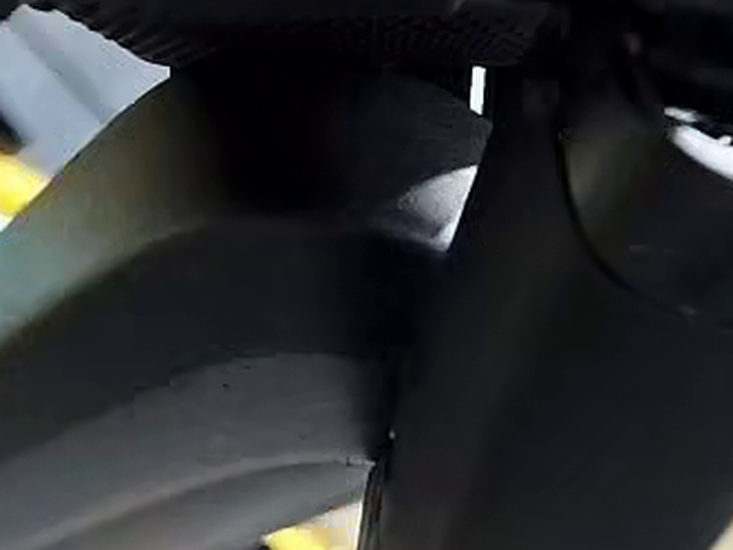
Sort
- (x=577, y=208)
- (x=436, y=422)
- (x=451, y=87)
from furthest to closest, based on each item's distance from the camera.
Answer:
(x=451, y=87) > (x=436, y=422) > (x=577, y=208)

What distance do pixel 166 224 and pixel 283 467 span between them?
5.2cm

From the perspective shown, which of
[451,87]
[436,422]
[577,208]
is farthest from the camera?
[451,87]

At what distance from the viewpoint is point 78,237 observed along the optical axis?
10.5 cm

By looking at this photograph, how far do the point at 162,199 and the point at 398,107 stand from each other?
0.037m

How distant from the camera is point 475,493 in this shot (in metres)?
0.082

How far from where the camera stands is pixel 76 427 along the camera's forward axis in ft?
0.359

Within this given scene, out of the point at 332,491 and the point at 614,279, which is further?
the point at 332,491

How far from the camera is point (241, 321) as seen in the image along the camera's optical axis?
0.306 feet

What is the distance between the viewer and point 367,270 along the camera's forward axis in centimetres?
8.7

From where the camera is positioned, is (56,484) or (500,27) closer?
(500,27)

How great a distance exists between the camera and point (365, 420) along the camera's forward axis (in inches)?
3.91

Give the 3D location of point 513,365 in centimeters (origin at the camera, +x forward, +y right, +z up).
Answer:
(7.1, 1.5, -0.9)

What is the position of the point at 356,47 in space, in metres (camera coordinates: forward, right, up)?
(0.094, -0.001, 0.033)

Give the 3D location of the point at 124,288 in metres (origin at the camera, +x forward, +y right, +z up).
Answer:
(0.094, -0.033, -0.002)

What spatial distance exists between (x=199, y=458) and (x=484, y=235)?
0.209 feet

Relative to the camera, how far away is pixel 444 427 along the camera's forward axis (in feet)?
0.267

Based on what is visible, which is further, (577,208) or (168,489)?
(168,489)

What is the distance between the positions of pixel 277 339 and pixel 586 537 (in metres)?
0.046

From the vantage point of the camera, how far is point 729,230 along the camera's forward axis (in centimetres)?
5.7

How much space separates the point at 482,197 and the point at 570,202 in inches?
0.48

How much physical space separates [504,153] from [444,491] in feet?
0.141

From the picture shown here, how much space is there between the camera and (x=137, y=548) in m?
0.151
